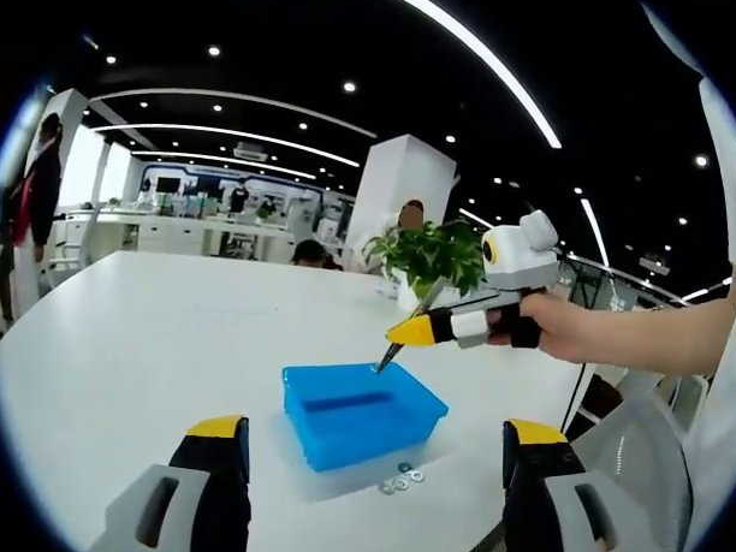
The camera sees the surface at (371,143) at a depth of 394.8 centimeters.
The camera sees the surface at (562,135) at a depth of 175.0 centimeters.
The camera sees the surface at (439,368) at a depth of 47.6 centimeters.
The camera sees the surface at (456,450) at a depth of 24.8 centimeters.
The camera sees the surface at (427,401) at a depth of 28.2 centimeters.
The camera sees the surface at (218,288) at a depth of 61.6 centimeters.
